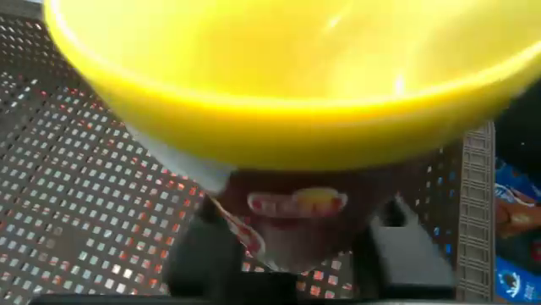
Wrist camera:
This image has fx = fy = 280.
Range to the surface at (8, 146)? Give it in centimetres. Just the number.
26.2

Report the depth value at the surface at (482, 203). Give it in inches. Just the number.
5.5

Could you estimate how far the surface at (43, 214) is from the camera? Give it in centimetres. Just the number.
23.2

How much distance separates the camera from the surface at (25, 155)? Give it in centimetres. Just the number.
25.7

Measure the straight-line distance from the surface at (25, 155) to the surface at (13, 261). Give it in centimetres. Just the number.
9.6

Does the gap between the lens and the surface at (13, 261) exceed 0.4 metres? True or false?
false

